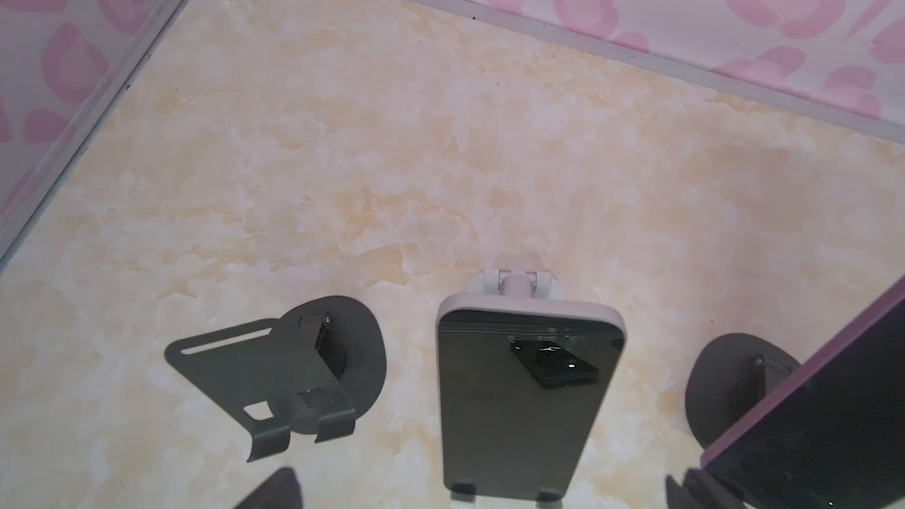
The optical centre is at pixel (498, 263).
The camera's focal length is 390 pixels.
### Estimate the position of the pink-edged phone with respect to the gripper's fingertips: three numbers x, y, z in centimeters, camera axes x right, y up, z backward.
(1.8, -0.4, -7.6)

